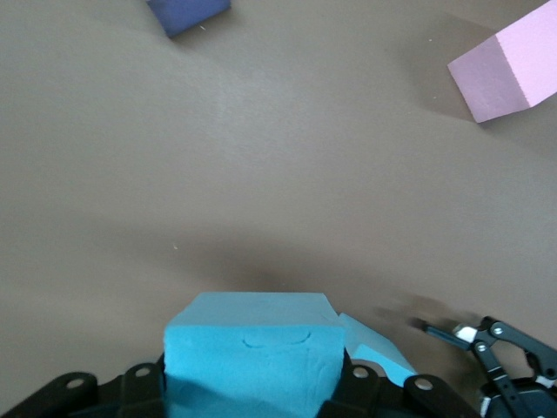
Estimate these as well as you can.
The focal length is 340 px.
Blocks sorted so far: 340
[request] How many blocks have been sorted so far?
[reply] 340 blocks
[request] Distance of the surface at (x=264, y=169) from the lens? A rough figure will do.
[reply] It's 296 mm away.
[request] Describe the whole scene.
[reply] A light blue block is at the bottom of the view between black gripper parts, with another light blue piece just behind it to the right. A dark blue block and a lavender block are partly visible along the top edge, on a smooth grey-beige surface. At the lower right is a black jointed mechanism with metal screws.
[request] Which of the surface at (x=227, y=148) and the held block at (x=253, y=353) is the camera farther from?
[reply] The surface at (x=227, y=148), it's more distant.
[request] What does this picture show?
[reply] A light blue block sits between black gripper fingers above a plain grey-beige surface, with other coloured blocks and another black jointed mechanism in view.
